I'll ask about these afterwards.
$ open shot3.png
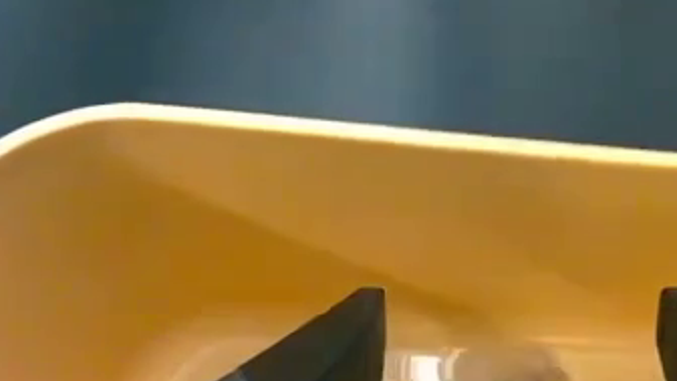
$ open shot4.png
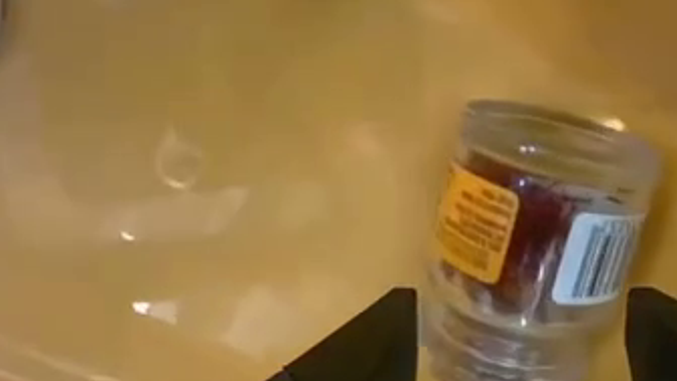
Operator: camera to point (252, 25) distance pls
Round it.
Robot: 5 inches.
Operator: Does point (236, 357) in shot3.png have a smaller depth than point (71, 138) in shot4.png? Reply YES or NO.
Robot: NO.
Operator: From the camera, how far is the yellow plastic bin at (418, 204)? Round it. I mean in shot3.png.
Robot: 5 inches.
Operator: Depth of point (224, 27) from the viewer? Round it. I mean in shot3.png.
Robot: 9 inches.
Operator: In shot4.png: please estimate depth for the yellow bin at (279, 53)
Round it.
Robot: 5 inches.
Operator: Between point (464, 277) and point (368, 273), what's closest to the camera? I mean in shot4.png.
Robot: Point (464, 277).
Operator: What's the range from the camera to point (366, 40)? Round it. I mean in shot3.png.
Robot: 8 inches.
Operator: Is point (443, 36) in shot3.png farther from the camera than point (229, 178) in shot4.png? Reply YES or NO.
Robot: YES.
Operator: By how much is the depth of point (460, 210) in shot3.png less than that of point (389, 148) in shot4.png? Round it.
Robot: 1 inch.
